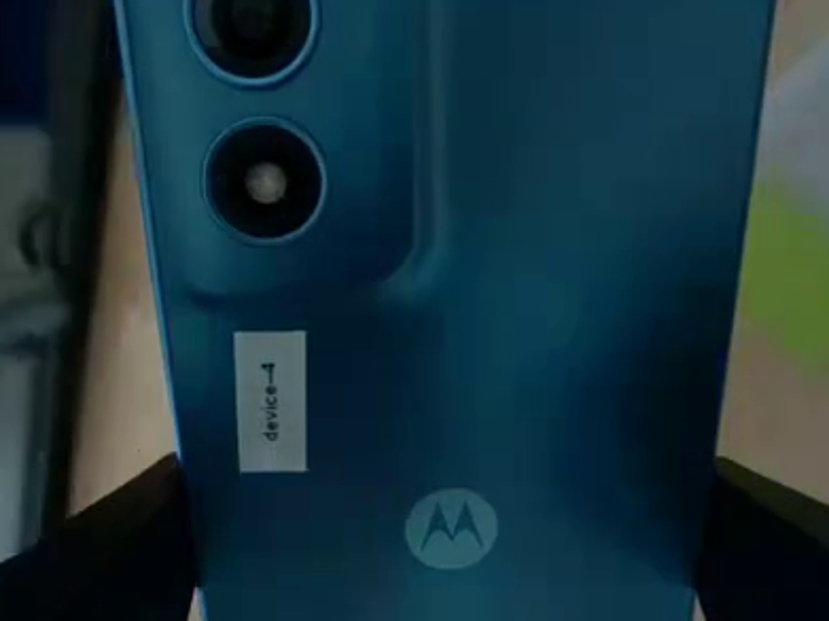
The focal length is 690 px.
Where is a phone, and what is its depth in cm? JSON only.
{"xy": [450, 359], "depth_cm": 8.3}
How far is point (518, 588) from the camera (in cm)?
9.4
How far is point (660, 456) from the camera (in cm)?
8.6
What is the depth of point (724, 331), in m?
0.082
